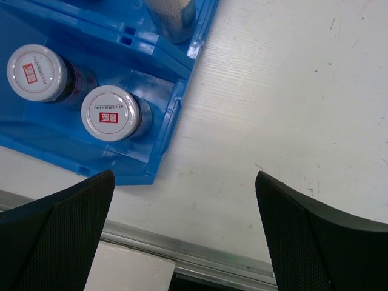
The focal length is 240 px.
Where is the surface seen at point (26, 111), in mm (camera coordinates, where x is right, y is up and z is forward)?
(-247, 55, 345)

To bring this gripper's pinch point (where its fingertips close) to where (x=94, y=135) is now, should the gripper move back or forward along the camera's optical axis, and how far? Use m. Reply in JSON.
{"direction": "forward", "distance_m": 0.109}

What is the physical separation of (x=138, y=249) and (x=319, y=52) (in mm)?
402

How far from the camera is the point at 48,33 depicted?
0.31 meters

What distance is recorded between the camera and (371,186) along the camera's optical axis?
35.2 cm

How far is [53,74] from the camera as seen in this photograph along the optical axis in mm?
254

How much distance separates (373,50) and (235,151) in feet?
0.80

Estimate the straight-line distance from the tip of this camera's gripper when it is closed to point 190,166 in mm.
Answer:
209

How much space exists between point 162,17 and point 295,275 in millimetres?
267

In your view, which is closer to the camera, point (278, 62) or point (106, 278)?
point (278, 62)

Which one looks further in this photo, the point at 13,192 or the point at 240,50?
the point at 13,192

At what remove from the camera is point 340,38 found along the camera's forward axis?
1.106 feet

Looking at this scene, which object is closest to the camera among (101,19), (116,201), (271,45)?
(101,19)

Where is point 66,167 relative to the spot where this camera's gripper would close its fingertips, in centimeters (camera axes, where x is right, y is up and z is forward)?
(-12.8, -0.3, 10.0)

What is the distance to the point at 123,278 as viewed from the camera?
36.7cm

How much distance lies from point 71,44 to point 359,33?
16.10 inches

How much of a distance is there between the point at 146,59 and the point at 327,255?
24.8cm

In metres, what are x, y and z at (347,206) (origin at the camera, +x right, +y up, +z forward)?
(0.232, -0.088, 0.355)

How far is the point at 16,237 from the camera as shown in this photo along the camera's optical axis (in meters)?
0.07

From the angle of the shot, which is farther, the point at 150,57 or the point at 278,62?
the point at 278,62

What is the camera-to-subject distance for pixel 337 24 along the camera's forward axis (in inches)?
13.22

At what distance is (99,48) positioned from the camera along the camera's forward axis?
0.28m

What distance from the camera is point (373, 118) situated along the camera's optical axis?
0.34 m

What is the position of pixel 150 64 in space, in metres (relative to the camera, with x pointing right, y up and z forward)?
(-0.052, 0.099, 0.276)

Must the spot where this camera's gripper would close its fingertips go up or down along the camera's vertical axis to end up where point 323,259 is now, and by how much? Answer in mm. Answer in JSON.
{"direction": "down", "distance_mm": 16}

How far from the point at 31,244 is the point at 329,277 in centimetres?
9.3

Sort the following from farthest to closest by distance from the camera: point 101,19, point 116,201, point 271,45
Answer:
point 116,201
point 271,45
point 101,19
